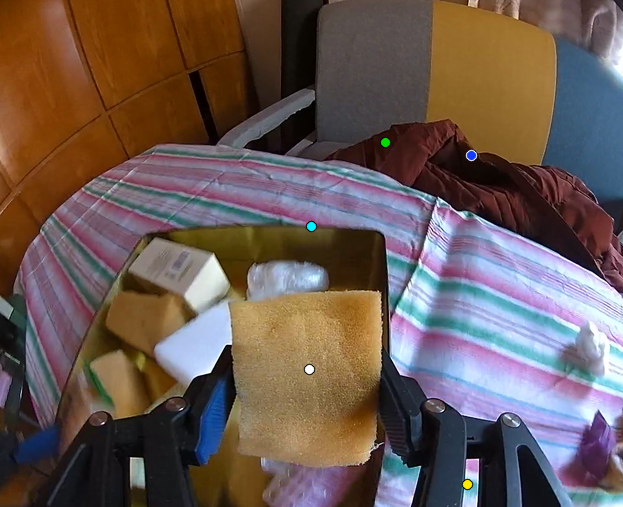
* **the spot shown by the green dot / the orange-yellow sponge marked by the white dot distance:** 46.0 cm.
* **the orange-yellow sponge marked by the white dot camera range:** 8.8 cm.
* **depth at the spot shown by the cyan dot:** 25.5 cm.
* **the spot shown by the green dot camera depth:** 45.7 cm.
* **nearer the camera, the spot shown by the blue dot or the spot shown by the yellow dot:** The spot shown by the yellow dot.
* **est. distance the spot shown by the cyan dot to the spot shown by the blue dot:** 35.5 cm.
